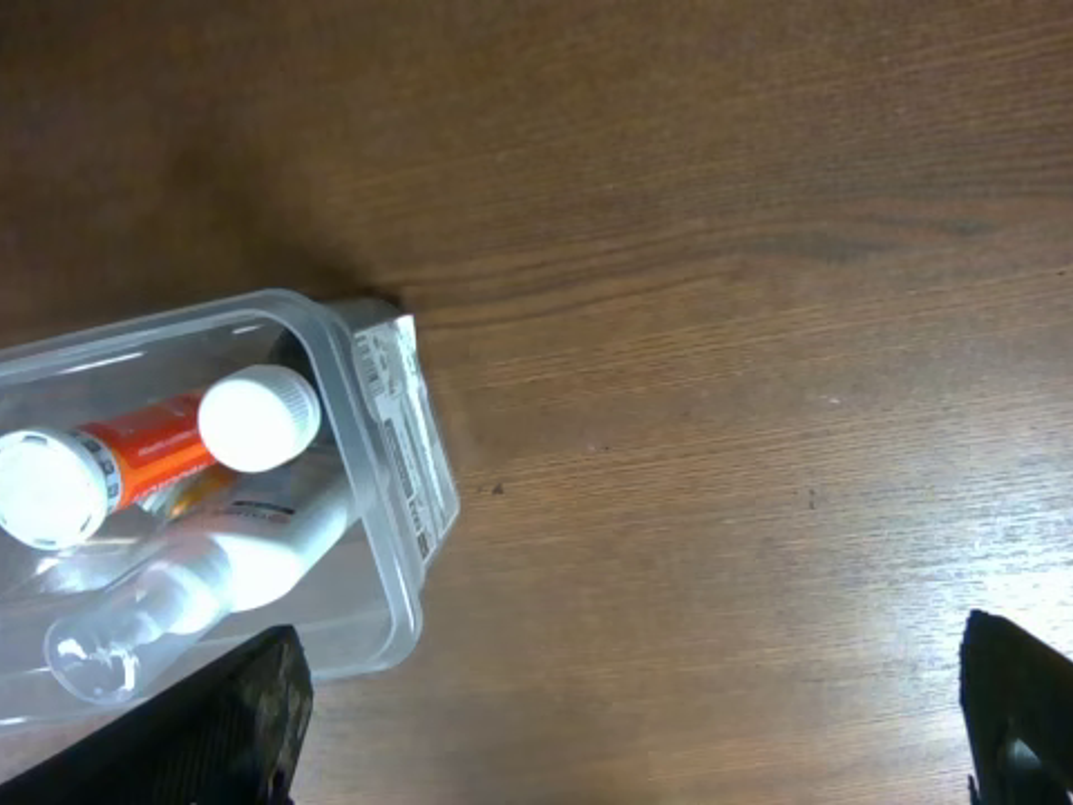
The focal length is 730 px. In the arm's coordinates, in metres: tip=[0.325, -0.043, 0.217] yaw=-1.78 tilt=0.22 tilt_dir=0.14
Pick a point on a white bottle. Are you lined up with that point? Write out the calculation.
White bottle: at (247, 544)
Going straight down, the gripper lands at: (649, 365)
Gap right in the picture ≈ -0.130 m
Gap up in the picture ≈ -0.046 m
Picture right, in the arm's axes = (cos(yaw), sin(yaw)) = (cos(-1.78), sin(-1.78)) = (-0.208, -0.978)
Picture up, in the arm's axes = (-sin(yaw), cos(yaw)) = (0.978, -0.208)
Move = gap right * picture right + gap up * picture up = -0.130 * (-0.208, -0.978) + (-0.046) * (0.978, -0.208) = (-0.018, 0.137) m
New position = tip + move = (0.325, -0.043) + (-0.018, 0.137) = (0.307, 0.094) m
Length of the move = sqrt((-0.018)^2 + 0.137^2) = 0.138 m
Lined up (within 0.02 m)? 0.138 >= 0.02, so no
